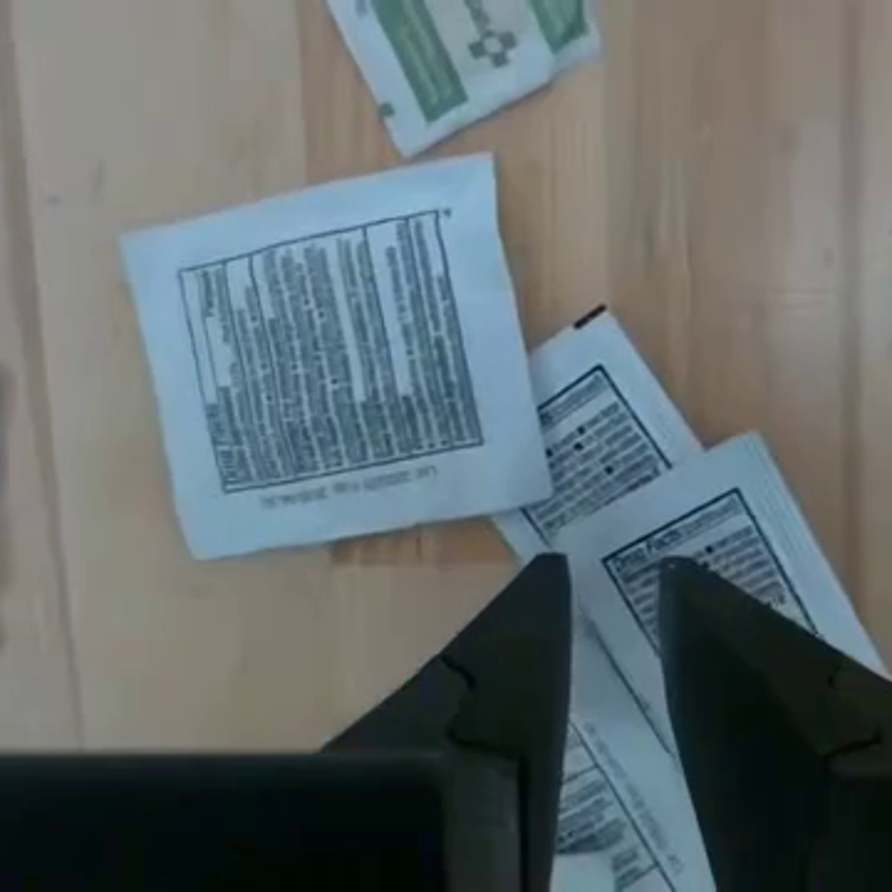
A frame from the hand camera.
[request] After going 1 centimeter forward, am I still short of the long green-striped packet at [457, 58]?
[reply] Yes
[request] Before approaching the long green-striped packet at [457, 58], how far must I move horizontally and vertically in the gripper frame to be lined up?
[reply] Go 2.2 centimeters left and 6.7 centimeters up.
